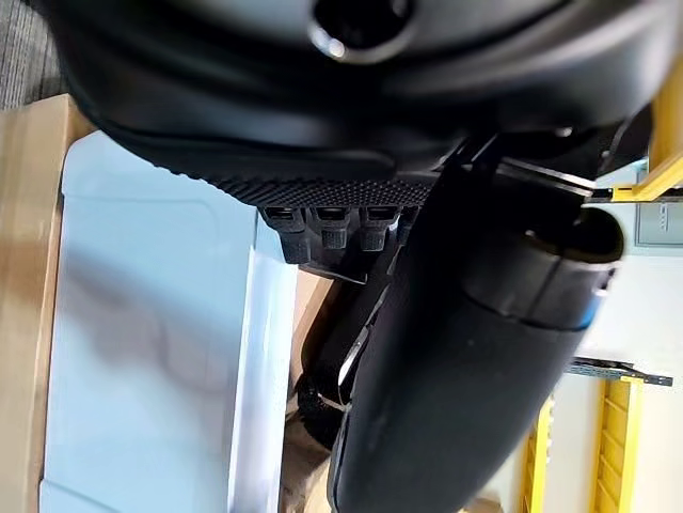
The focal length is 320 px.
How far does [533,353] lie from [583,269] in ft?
0.072

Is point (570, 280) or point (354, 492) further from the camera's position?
point (354, 492)

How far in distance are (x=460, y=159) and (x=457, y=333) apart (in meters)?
0.034

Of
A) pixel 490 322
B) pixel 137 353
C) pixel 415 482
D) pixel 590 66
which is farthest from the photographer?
pixel 137 353

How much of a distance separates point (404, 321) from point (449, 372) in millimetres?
15

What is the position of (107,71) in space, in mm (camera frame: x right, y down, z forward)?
(-40, -32, 51)

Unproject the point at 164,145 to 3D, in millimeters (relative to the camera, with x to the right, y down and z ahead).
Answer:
(-37, -24, 61)

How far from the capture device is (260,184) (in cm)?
7.9

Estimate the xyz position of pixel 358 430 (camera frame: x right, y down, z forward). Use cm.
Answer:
(0.0, 4.4, 8.9)

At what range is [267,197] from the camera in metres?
0.089

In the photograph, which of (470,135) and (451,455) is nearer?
(470,135)

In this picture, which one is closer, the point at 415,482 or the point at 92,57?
the point at 92,57

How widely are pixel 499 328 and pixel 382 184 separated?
3.9 cm

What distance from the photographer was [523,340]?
0.205 ft

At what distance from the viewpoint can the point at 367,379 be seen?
8.3 cm

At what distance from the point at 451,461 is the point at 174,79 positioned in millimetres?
99

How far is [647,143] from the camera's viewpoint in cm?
9.1

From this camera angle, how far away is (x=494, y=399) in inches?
2.80

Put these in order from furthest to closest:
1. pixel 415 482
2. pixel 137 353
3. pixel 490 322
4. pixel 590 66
pixel 137 353 > pixel 415 482 > pixel 490 322 > pixel 590 66

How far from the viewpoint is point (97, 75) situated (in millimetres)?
52

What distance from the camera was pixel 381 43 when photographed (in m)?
0.043

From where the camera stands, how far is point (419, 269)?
0.065 m

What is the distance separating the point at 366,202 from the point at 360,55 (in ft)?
0.162
